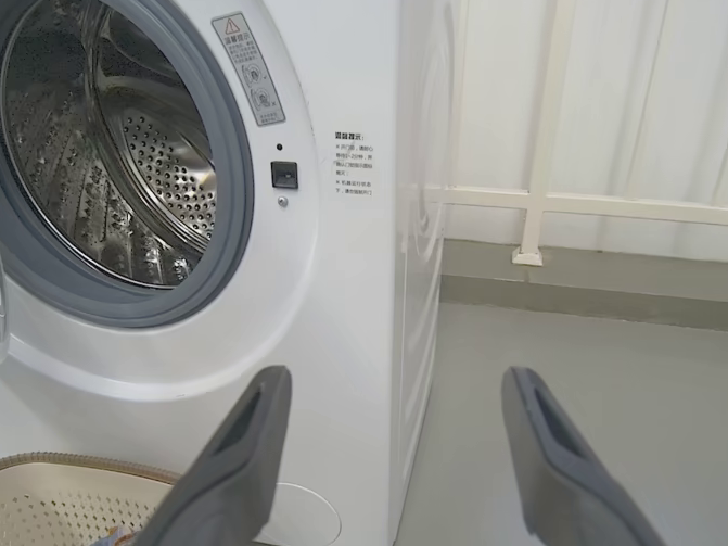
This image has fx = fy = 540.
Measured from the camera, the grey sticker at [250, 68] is 39.7 centimetres away.
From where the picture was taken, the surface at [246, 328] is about 48.9 centimetres away.
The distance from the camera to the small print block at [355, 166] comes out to 39.0 centimetres.
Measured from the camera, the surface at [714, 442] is 75.1 centimetres away.
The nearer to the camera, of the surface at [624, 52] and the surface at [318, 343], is the surface at [318, 343].
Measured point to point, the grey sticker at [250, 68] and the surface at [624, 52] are 90.9 centimetres apart.
